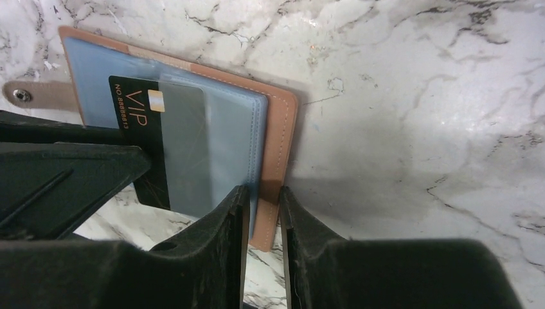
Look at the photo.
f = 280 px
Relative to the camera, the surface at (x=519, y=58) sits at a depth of 9 cm.
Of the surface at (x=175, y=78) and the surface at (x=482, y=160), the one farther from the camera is the surface at (x=175, y=78).
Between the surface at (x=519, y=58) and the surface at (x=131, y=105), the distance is 17 cm.
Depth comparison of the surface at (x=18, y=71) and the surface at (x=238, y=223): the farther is the surface at (x=18, y=71).
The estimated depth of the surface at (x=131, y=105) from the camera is 15 cm.
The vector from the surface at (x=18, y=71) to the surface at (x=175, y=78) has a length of 18 cm.
